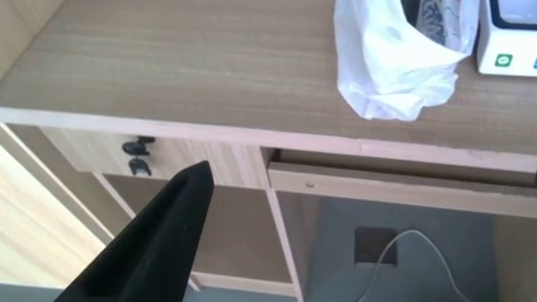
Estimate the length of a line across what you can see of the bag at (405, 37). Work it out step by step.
True size ≈ 15.1 cm
Opposite edges: (335, 37), (474, 37)
Apparent size = 474 - 335 = 139 px
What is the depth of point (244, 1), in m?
0.587
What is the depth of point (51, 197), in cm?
62.3
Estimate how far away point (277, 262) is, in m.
1.004
